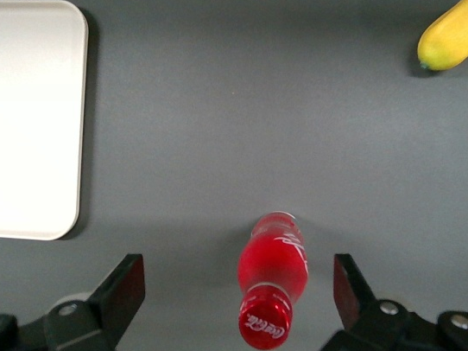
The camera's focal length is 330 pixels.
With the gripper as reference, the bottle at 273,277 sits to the right.
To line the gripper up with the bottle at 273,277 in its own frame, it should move 20 mm to the right and 31 mm down.
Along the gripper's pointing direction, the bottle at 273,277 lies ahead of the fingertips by 42 mm.
